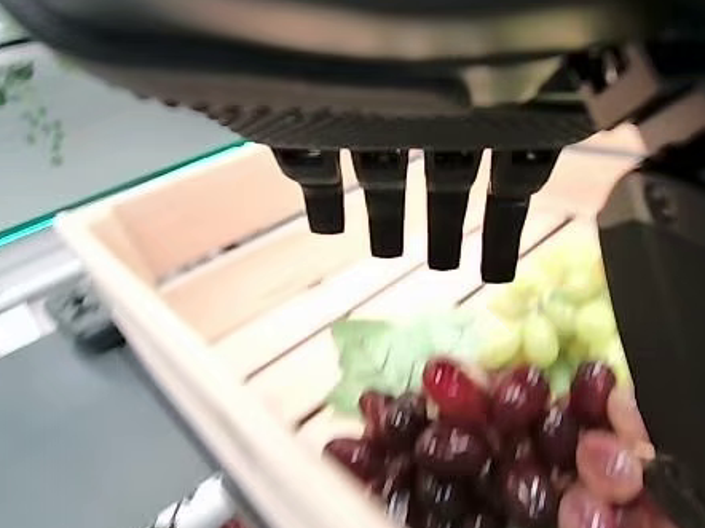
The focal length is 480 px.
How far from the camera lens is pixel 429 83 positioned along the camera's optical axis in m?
0.062

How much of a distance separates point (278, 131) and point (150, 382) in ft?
0.964

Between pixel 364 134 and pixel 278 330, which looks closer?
pixel 364 134

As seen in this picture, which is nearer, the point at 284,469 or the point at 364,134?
the point at 364,134

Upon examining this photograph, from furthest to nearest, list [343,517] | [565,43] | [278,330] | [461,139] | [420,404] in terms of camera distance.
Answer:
[278,330] → [420,404] → [343,517] → [461,139] → [565,43]

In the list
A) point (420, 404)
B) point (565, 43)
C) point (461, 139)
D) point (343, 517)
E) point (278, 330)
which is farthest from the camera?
point (278, 330)

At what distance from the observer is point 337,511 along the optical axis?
5.26 inches

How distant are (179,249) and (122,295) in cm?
11.5

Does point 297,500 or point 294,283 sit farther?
point 294,283

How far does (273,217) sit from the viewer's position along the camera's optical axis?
39.2cm

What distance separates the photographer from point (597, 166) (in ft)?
1.266

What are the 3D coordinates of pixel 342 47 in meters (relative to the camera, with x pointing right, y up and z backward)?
(-0.001, 0.025, -0.058)

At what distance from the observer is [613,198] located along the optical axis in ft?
0.219

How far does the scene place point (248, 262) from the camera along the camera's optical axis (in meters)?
0.386

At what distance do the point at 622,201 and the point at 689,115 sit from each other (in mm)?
13

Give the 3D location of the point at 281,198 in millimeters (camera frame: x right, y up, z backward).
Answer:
(-53, 51, -392)

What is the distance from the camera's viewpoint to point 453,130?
74 mm

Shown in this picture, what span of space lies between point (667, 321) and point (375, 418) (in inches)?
6.60

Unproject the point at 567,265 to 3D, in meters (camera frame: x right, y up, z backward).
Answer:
(0.126, 0.000, -0.274)

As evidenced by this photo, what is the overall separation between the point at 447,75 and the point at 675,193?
0.106 feet

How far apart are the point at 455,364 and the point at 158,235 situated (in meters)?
0.229

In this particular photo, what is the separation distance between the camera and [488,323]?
278mm

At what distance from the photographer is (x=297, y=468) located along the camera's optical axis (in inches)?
5.82
